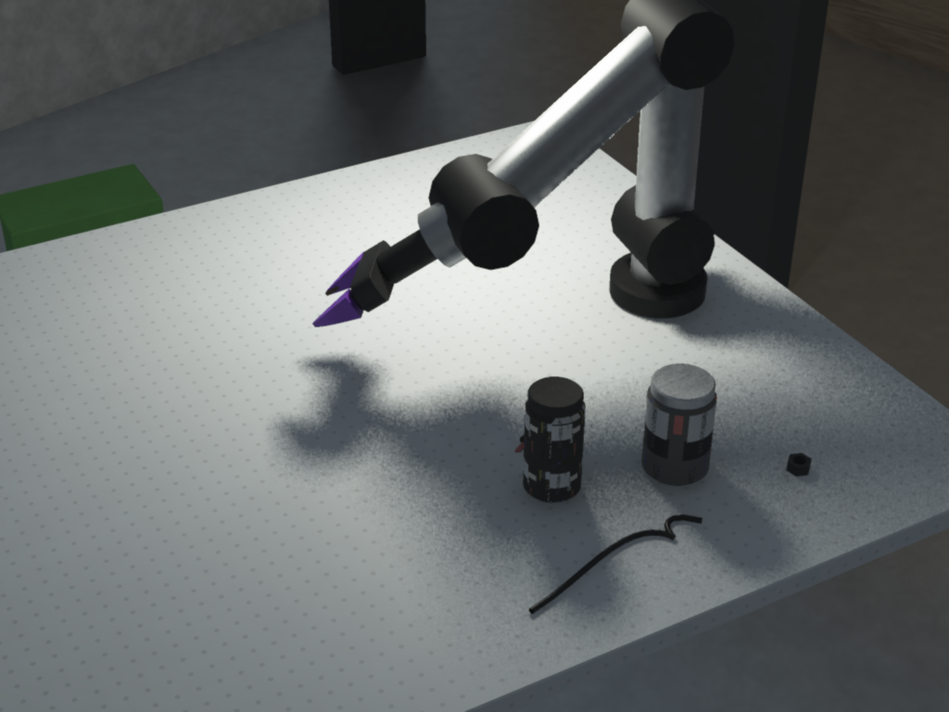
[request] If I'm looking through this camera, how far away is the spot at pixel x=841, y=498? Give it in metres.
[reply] about 1.76 m
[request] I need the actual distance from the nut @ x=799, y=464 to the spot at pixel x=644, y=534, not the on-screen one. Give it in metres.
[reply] about 0.22 m
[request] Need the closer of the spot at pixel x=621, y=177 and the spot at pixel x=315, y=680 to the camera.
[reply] the spot at pixel x=315, y=680
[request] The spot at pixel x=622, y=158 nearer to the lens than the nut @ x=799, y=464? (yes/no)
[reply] no
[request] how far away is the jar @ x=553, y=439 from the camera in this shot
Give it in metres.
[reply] about 1.70 m
